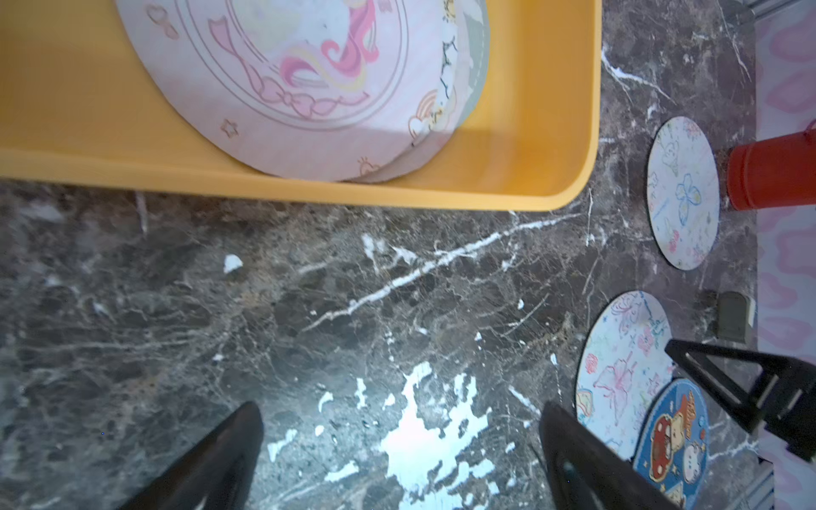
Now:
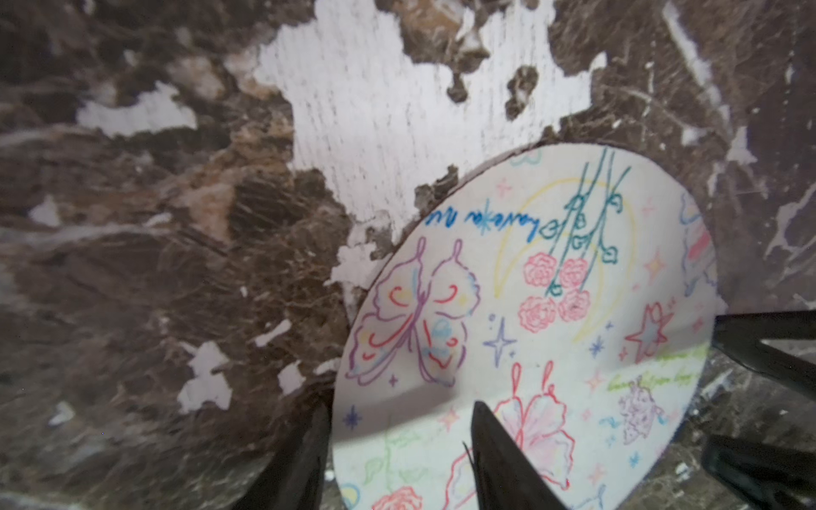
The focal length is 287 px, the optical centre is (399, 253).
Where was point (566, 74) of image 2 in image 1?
[478, 417]
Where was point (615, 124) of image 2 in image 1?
[497, 428]
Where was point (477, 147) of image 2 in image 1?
[448, 451]
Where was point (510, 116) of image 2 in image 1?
[459, 437]
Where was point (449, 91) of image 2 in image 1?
[438, 435]
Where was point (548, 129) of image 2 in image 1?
[473, 437]
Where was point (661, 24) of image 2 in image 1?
[508, 392]
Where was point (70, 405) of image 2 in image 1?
out of view
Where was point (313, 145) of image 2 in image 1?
[393, 467]
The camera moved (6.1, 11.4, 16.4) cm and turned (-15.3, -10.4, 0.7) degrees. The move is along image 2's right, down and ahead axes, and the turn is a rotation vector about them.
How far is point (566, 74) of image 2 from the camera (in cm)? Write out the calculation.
Same point in image 1: (478, 417)
Lens distortion: small, but non-square pixels can throw off triangulation
Depth by eye ≈ 8.7 cm
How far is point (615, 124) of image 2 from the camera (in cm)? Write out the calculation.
Same point in image 1: (497, 428)
Lens distortion: small, but non-square pixels can throw off triangulation
Depth by eye ≈ 9.6 cm
